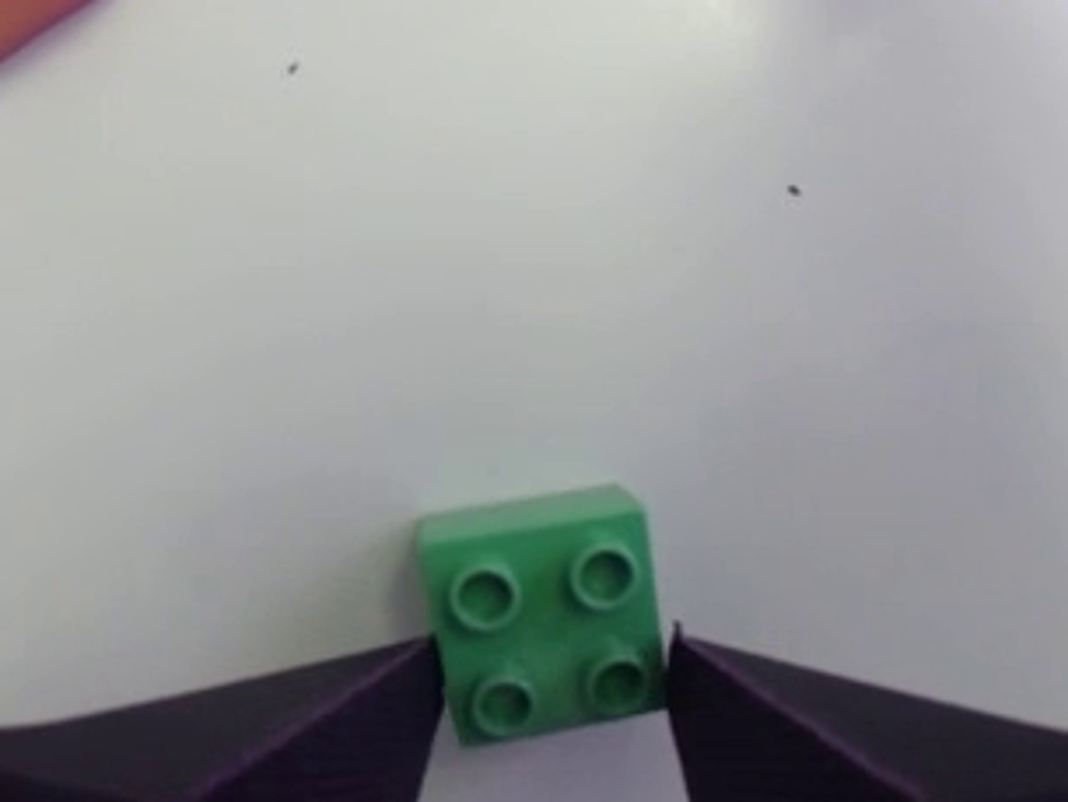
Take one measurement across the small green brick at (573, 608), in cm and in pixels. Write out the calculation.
Real size: about 3.0 cm
Edges: (434, 634), (651, 594)
Apparent size = sqrt((651 - 434)^2 + (634 - 594)^2) = 221 px
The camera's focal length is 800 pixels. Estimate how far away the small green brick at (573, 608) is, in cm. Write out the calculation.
Distance = focal length * real size / apparent size = 800 * 3.0 / 221 = 10.9 cm
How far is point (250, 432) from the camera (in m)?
0.118
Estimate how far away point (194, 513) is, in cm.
11.8
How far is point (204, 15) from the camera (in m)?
0.109
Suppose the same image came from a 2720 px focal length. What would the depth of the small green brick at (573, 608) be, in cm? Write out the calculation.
Distance = focal length * real size / apparent size = 2720 * 3.0 / 221 = 36.9 cm
